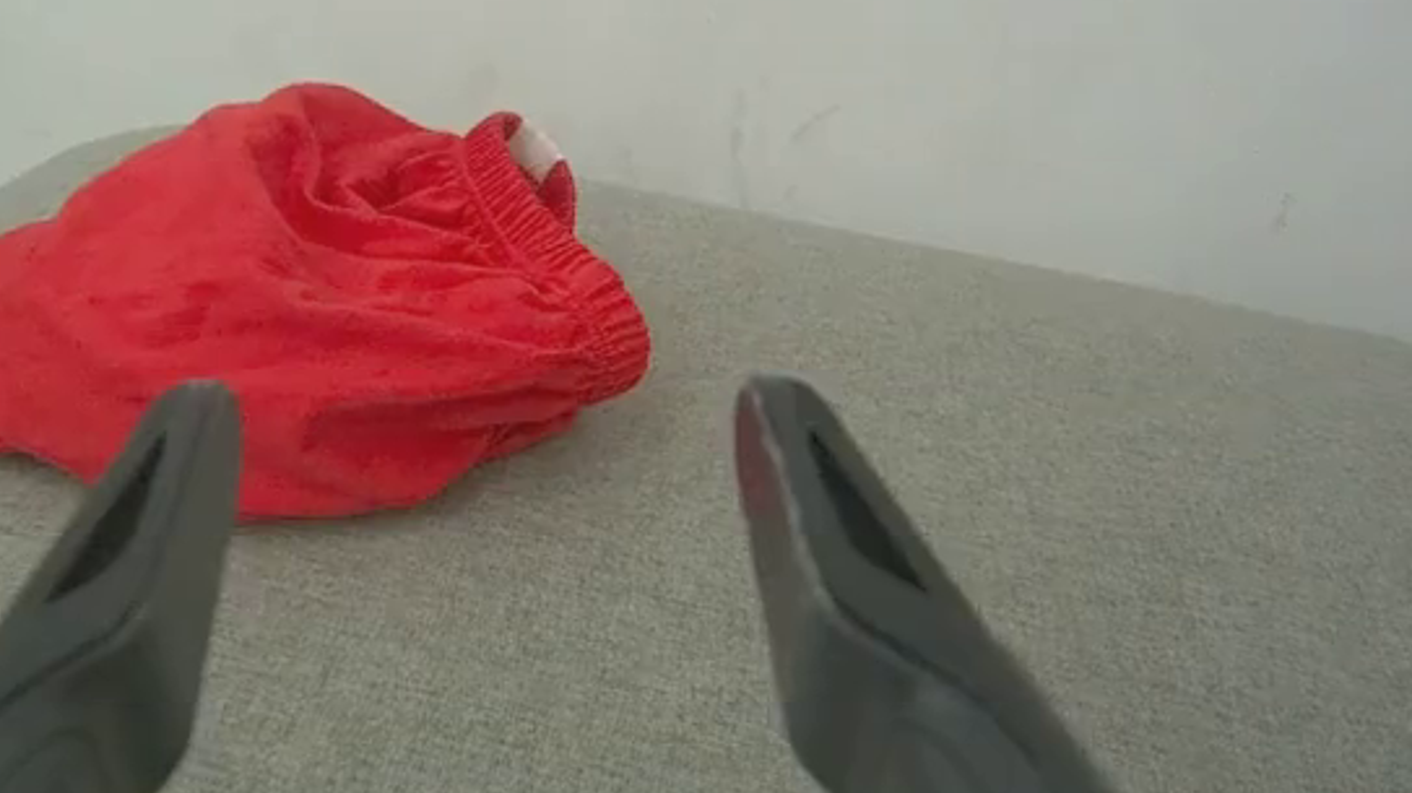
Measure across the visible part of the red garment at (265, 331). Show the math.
Actual span ~ 17.8 cm
Edges: (26, 454), (570, 176)
Span in the image = sqrt((570 - 26)**2 + (454 - 176)**2) = 611 px
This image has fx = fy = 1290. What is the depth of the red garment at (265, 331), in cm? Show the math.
Depth = focal length * actual span / span in the image = 1290 * 17.8 / 611 = 37.6 cm
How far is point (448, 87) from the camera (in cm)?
71.6
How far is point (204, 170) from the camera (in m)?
0.355
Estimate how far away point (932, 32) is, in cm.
62.4
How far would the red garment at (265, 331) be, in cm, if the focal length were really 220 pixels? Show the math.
Depth = focal length * actual span / span in the image = 220 * 17.8 / 611 = 6.4 cm
